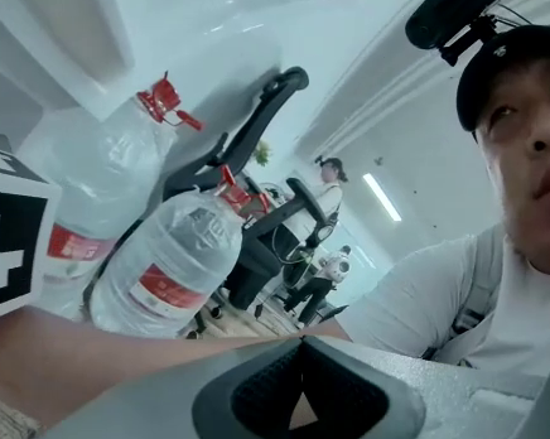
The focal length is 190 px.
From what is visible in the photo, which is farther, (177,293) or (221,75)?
(221,75)

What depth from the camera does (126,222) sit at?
329 mm

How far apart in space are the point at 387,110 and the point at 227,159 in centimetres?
243.8

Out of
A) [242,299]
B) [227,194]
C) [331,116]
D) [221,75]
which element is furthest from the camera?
[331,116]

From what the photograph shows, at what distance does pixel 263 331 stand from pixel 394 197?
3.638 metres

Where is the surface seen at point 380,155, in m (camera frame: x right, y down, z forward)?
(1.921, -1.235, 3.159)

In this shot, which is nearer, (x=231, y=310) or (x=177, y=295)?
(x=177, y=295)

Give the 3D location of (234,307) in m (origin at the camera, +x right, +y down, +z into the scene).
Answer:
(-0.334, 0.677, 1.398)

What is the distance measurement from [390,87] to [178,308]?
2.758m

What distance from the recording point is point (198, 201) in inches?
17.28

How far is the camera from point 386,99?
195.0cm

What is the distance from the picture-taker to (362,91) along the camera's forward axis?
218.2 cm

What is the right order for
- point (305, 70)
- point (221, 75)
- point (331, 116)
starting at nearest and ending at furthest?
point (221, 75), point (305, 70), point (331, 116)

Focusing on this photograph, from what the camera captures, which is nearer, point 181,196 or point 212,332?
point 181,196

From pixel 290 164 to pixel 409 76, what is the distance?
10.181 feet

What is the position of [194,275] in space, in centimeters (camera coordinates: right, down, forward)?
(-18.9, 12.7, 42.4)

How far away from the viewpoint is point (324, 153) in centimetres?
384.3

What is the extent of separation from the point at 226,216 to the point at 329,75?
1.793 metres

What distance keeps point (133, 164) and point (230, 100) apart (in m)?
0.728

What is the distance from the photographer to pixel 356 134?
282.2 centimetres

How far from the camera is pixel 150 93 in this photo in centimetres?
29.0

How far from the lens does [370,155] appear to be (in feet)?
10.913

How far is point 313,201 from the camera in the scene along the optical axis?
76.8cm
